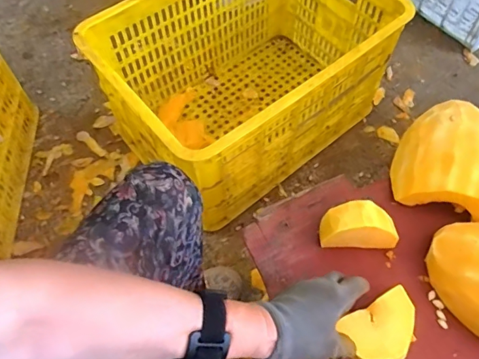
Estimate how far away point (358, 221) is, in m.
0.50
